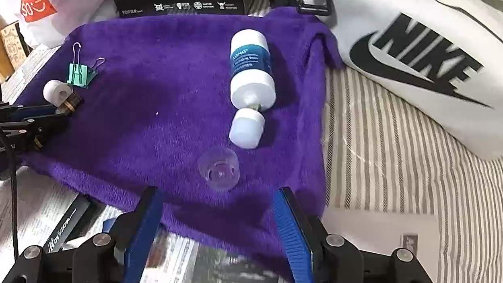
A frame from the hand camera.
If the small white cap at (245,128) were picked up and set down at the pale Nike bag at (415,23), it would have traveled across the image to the right.
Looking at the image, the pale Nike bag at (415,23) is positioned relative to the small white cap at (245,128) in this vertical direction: up.
